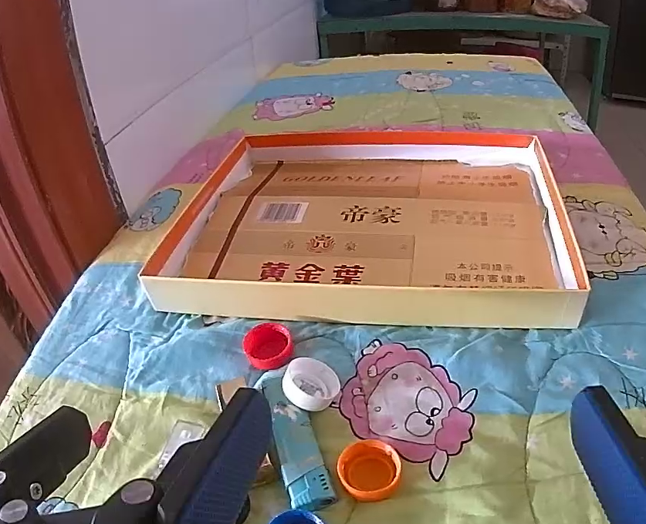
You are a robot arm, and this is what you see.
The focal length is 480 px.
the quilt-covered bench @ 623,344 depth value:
25.1 cm.
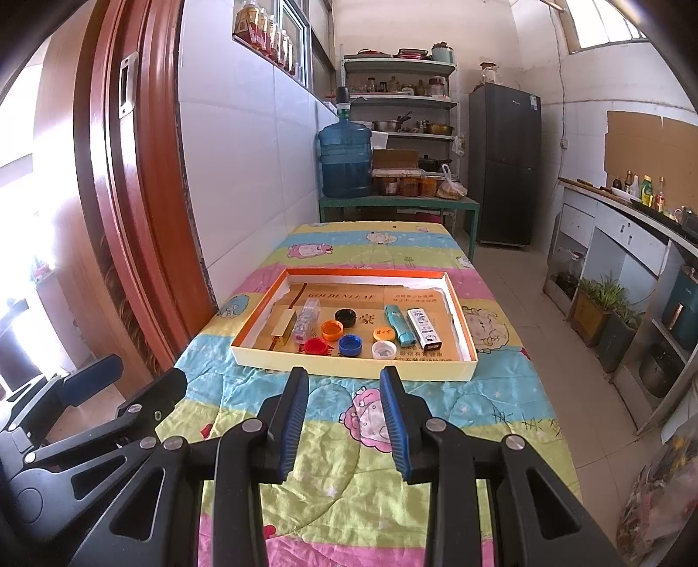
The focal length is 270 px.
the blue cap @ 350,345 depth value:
35.0 cm.
